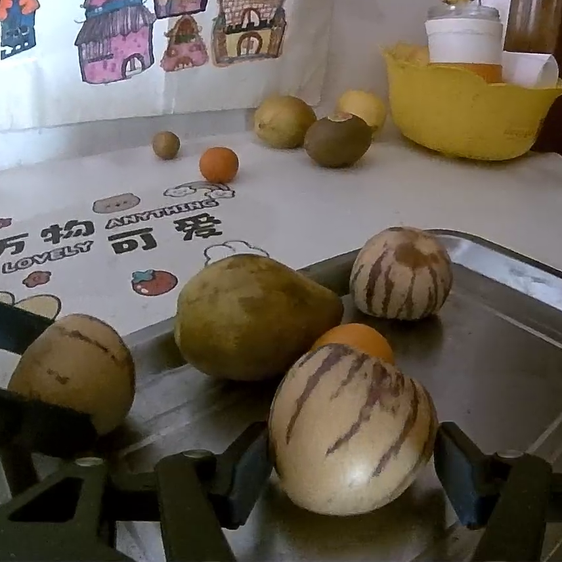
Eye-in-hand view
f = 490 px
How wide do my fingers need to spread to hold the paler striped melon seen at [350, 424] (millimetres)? Maybe 45 millimetres.
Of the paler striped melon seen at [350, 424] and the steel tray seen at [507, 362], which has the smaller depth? Closer: the paler striped melon
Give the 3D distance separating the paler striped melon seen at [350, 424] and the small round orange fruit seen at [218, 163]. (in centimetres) Looks like 31.8 centimetres.
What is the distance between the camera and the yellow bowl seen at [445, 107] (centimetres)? The camera is 44.4 centimetres from the yellow bowl seen at [445, 107].
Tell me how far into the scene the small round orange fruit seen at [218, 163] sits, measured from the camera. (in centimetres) The small round orange fruit seen at [218, 163] sits about 38.0 centimetres away.
